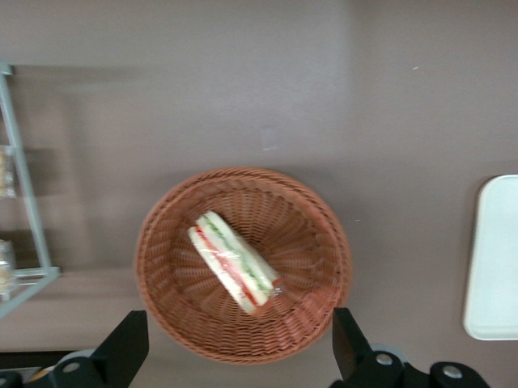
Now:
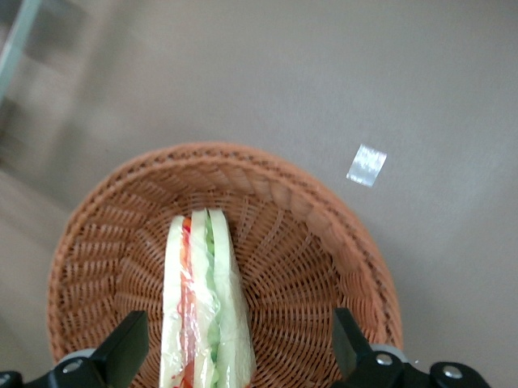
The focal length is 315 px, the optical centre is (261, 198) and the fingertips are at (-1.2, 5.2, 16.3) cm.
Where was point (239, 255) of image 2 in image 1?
[235, 227]
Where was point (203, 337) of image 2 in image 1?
[241, 271]
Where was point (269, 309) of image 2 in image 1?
[268, 243]
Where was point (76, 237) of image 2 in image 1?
[145, 273]
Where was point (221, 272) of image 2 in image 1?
[231, 240]
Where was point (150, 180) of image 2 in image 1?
[164, 220]
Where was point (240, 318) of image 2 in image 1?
[254, 253]
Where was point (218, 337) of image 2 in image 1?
[248, 267]
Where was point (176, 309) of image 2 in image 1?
[222, 269]
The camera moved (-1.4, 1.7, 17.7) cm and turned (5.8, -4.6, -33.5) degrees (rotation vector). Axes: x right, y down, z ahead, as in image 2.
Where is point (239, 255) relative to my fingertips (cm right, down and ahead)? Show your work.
Match in image 1: (235, 227)
Lens distortion: small
Without the rotation = (235, 227) rotated by (-5.8, 4.6, 33.5) degrees = (238, 245)
Disparity in y = 245 - 255 = -10 px
Pixels from centre = 245 - 198 = 47 px
Depth = (focal length · move down - pixels from centre · move ahead) / disparity = (315 · 1.7 - 47 · 17.7) / (-10) = (535.5 - 831.9) / (-10) = -296.4 / (-10) = 29.6 cm
Right of the camera = (x - centre x) · depth / focal length = (239 - 261) · 29.6 / 315 = -2.1 cm
Down from the camera = (y - centre y) · depth / focal length = (255 - 198) · 29.6 / 315 = 5.4 cm
Offset = (right, down, depth) - fingertips = (-2.1, 5.4, 29.6) - (-1.2, 5.2, 16.3) = (-0.9, 0.2, 13.3) cm
Between the fingers? no
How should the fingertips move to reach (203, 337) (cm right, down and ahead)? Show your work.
Match in image 1: (241, 271)
Lens distortion: small
Without the rotation = (241, 271) rotated by (-5.8, 4.6, 33.5) degrees = (218, 286)
Disparity in y = 286 - 337 = -51 px
Pixels from centre = 286 - 198 = 88 px
Depth = (focal length · move down - pixels from centre · move ahead) / disparity = (315 · 1.7 - 88 · 17.7) / (-51) = (535.5 - 1557.6) / (-51) = -1022.1 / (-51) = 20.0 cm
Right of the camera = (x - centre x) · depth / focal length = (203 - 261) · 20.0 / 315 = -3.7 cm
Down from the camera = (y - centre y) · depth / focal length = (337 - 198) · 20.0 / 315 = 8.8 cm
Offset = (right, down, depth) - fingertips = (-3.7, 8.8, 20.0) - (-1.2, 5.2, 16.3) = (-2.5, 3.6, 3.7) cm
Between the fingers? no
